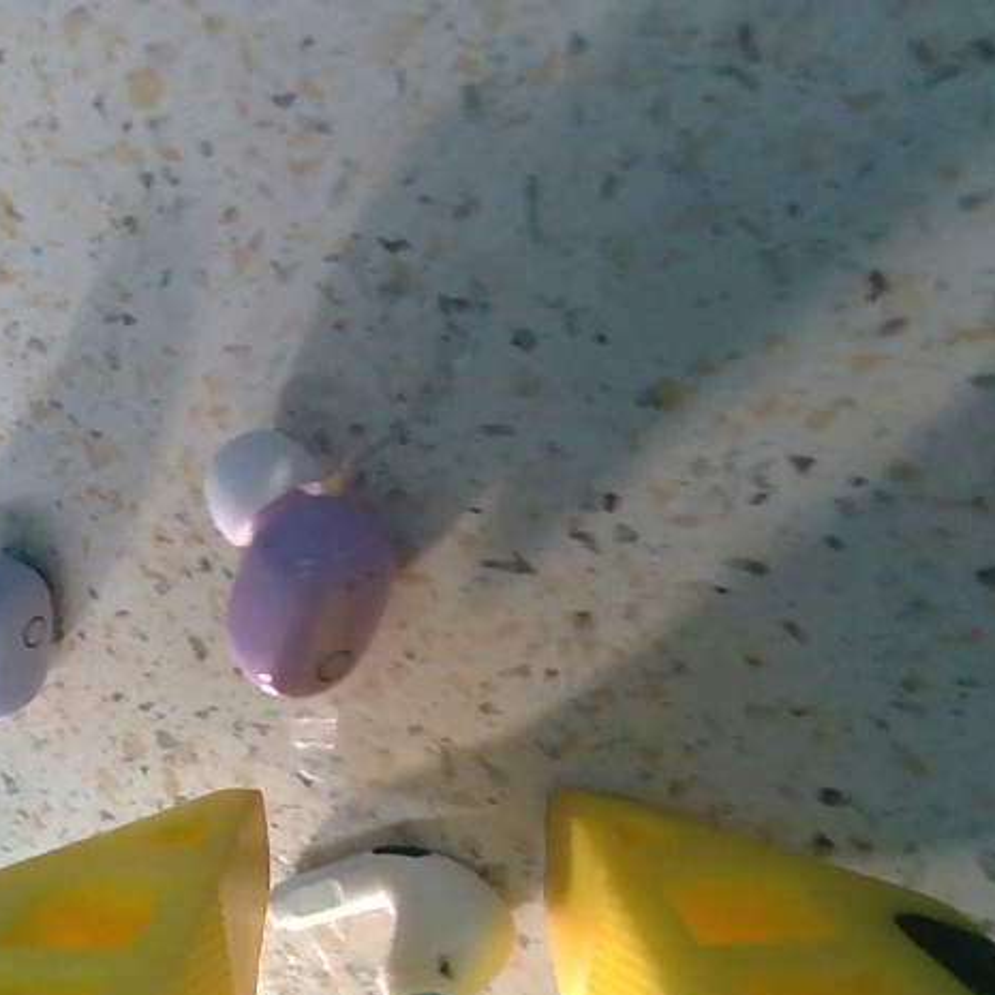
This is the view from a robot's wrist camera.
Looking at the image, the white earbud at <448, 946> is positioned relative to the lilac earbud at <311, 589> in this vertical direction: down.
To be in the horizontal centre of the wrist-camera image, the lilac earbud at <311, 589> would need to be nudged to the right.
